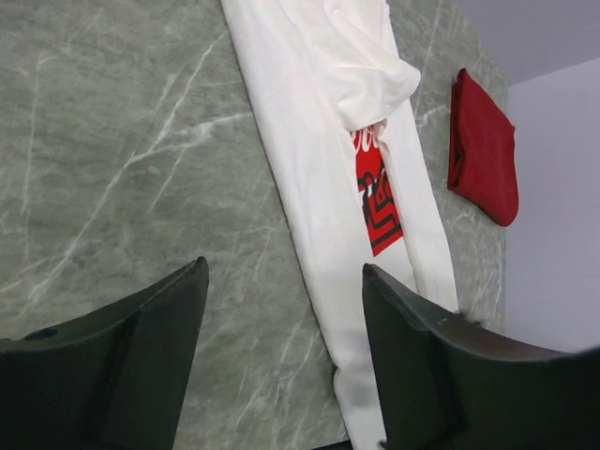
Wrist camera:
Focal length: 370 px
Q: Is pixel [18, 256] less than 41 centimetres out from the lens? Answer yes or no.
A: yes
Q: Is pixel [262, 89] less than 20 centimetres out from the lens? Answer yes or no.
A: no
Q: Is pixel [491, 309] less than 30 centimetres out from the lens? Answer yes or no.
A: no
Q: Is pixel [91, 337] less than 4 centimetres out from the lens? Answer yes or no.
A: no
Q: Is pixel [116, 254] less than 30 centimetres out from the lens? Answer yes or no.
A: yes
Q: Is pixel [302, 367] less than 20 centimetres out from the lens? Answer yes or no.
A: no
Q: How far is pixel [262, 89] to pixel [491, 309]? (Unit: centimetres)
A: approx. 60.6 centimetres
